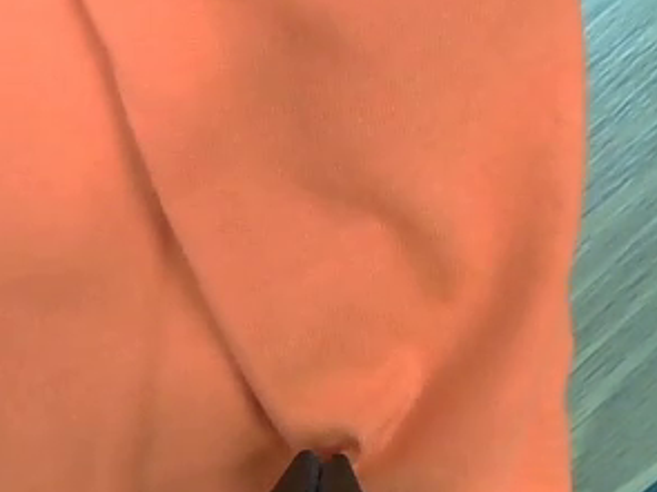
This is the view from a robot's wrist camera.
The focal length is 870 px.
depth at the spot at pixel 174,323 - 14.7 centimeters
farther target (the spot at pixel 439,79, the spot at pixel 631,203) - the spot at pixel 631,203
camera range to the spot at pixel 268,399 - 14.9 centimeters
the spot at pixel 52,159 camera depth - 13.5 centimeters
